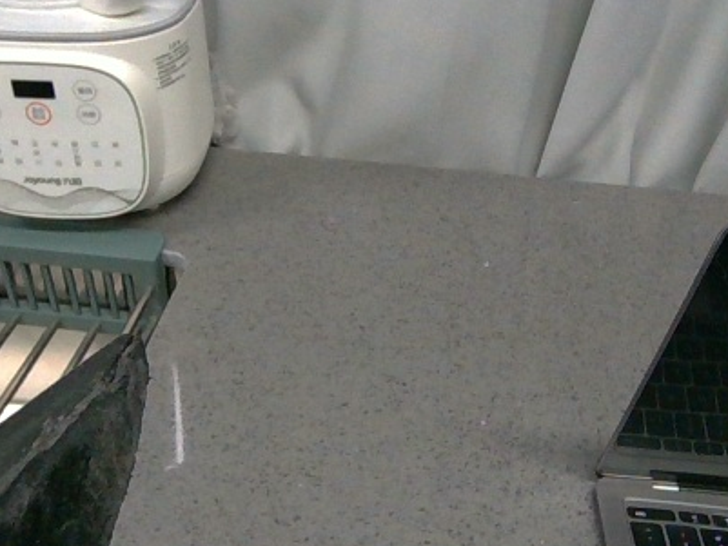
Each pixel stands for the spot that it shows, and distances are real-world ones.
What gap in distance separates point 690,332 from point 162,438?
0.30 metres

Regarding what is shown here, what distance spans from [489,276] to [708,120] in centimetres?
28.8

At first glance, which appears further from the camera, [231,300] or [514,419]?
[231,300]

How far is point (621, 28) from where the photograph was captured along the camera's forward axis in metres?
0.62

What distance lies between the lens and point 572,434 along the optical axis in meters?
0.46

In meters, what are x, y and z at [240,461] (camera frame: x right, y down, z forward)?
(-0.072, 0.109, 0.431)

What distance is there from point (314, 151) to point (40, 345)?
31.7 cm

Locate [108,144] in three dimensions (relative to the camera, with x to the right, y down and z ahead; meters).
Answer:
(-0.194, -0.098, 0.546)

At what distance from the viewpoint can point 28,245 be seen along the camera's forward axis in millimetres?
585

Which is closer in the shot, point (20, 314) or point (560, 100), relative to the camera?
point (20, 314)

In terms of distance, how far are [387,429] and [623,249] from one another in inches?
11.66

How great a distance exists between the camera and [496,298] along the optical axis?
0.56 metres

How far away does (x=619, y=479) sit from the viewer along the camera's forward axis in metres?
0.43

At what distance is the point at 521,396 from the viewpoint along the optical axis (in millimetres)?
483

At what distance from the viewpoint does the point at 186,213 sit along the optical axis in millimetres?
632

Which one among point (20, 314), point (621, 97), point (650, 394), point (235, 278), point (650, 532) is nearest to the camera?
point (650, 394)

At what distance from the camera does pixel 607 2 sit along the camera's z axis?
23.89 inches

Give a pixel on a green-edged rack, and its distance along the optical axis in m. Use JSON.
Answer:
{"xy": [31, 282], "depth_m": 0.608}

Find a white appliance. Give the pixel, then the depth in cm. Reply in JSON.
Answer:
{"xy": [68, 91], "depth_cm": 51.7}
